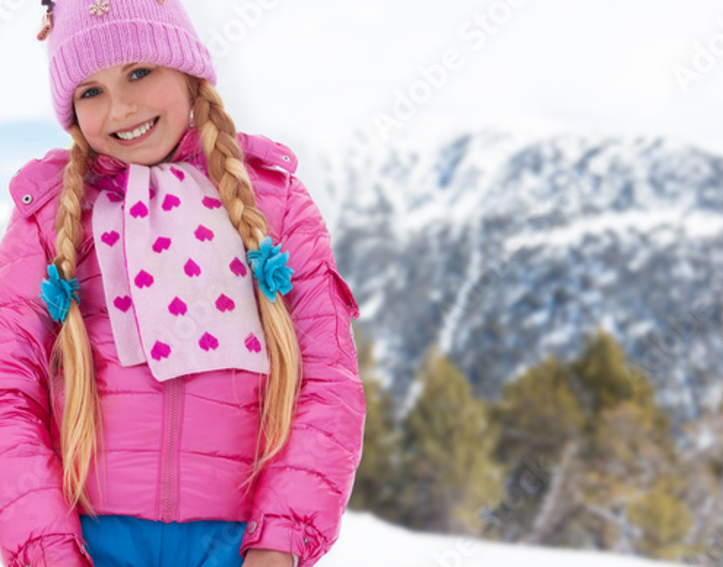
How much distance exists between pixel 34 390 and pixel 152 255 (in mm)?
264

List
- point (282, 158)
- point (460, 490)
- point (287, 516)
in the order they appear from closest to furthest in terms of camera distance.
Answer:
point (287, 516) < point (282, 158) < point (460, 490)

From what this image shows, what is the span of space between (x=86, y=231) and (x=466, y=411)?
1067 inches

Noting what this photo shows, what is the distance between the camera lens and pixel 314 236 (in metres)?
1.57

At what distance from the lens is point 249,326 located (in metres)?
1.46

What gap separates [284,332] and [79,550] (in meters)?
0.43

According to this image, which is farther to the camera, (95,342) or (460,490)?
(460,490)

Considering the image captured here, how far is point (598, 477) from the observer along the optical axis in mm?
29090

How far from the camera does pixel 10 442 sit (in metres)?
1.33

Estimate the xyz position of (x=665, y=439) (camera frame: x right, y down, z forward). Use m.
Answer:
(9.24, 4.74, 29.35)

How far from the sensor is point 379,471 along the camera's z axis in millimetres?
27667

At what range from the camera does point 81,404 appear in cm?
139

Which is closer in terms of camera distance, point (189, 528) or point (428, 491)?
point (189, 528)

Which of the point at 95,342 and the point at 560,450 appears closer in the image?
the point at 95,342

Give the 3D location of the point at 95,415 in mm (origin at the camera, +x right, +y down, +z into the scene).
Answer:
(-390, 194, 1412)

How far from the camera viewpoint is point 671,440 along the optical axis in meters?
29.6

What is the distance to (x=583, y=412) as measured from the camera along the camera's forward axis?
30556 millimetres

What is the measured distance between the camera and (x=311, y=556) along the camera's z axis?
139 centimetres

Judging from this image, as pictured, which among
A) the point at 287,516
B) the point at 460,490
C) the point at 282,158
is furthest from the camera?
the point at 460,490

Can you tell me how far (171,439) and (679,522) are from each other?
88.9ft

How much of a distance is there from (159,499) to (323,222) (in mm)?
519

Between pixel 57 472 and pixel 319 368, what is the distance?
0.41 metres

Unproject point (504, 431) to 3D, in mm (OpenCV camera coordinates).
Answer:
(4642, 4820, 31292)
